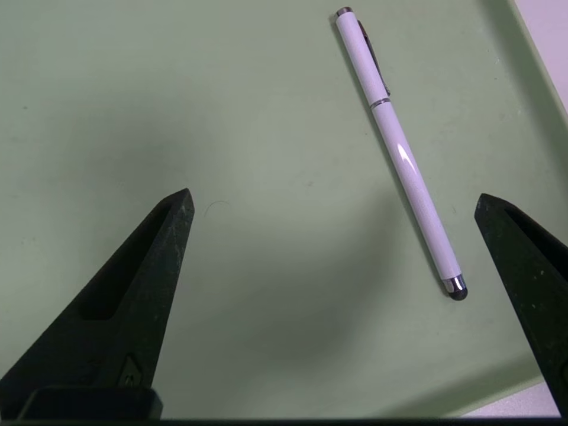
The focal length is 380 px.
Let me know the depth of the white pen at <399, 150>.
6.4 in
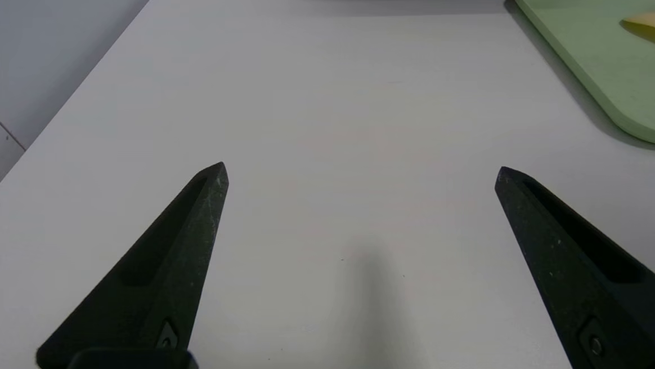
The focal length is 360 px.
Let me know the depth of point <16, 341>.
6.8 in
